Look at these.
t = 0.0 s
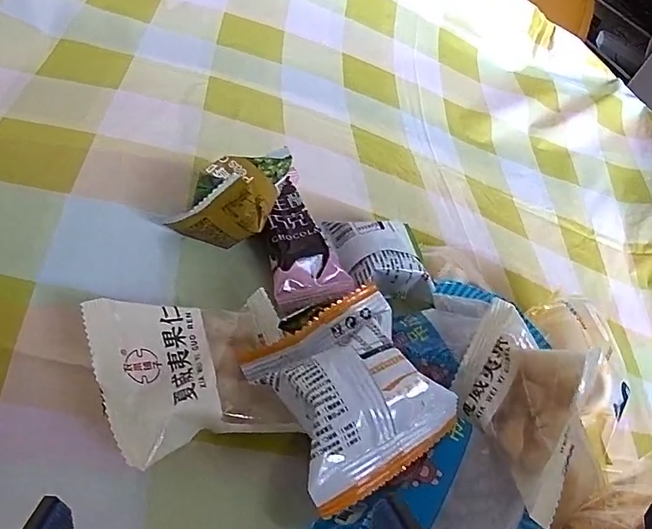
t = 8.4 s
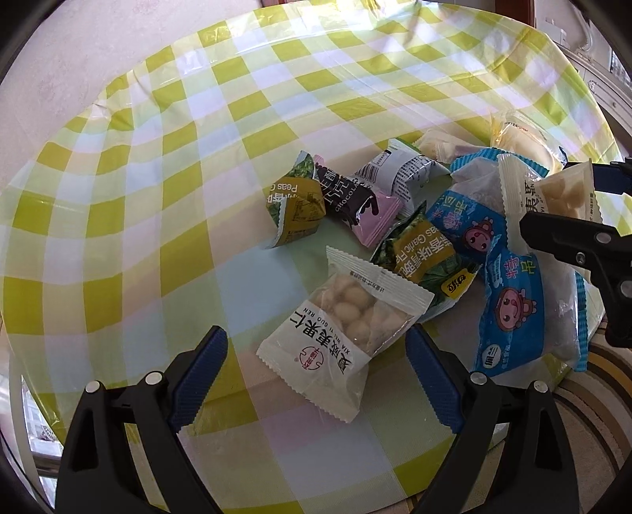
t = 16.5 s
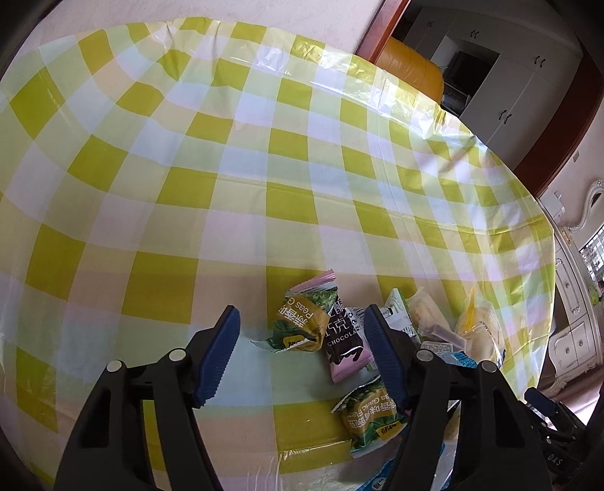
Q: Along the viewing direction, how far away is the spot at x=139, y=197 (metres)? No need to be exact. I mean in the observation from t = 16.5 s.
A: 0.18 metres
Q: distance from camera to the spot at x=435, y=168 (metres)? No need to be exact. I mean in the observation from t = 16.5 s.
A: 0.40 metres
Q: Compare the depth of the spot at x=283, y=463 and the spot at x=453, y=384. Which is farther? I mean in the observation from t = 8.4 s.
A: the spot at x=283, y=463
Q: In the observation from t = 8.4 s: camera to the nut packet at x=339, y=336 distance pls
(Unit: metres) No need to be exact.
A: 0.12 metres
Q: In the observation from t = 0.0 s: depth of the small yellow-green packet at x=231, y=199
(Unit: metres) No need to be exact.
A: 0.21 metres
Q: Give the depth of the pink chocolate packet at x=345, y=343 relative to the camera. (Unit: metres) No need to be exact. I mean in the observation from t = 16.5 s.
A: 0.16 metres
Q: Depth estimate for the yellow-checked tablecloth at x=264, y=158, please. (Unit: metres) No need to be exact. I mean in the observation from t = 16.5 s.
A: 0.28 metres
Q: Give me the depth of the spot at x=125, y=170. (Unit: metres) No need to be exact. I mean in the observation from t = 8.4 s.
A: 0.24 metres
